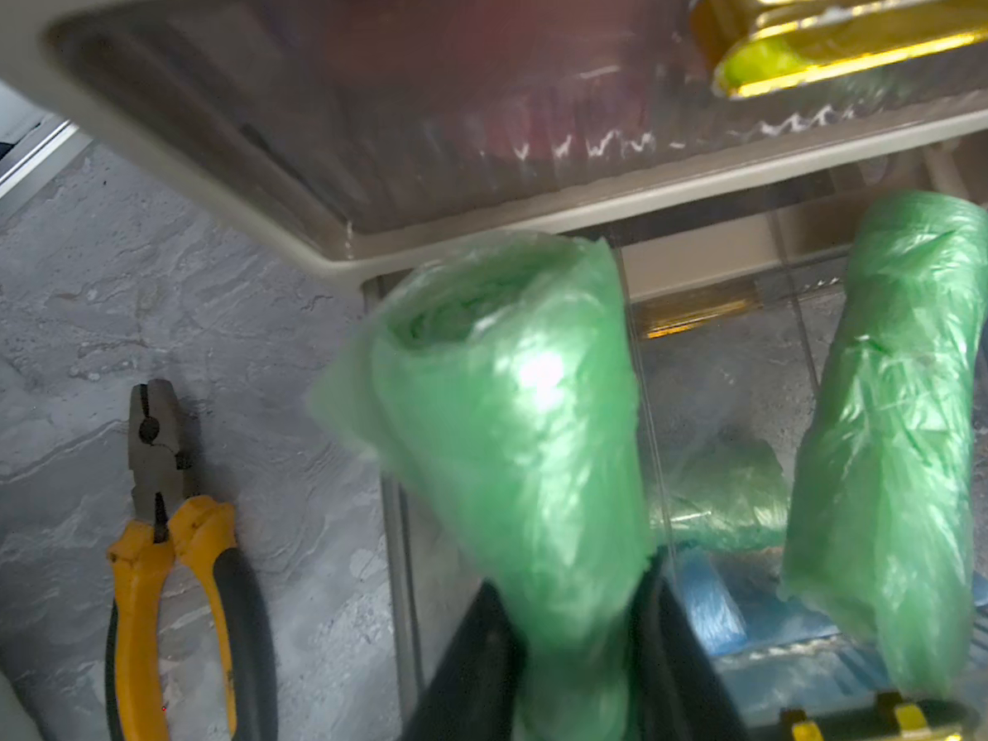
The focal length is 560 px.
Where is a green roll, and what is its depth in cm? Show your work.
Location: (880, 554)
Edge pixels: (874, 638), (902, 193)
Apparent span = √((902 - 874)² + (638 - 193)²) = 446 px
True span ≈ 10.7 cm
Distance from the camera = focal length × true span / apparent span = 560 × 10.7 / 446 = 13.4 cm
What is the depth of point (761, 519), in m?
0.217
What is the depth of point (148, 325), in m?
0.282
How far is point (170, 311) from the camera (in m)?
0.284
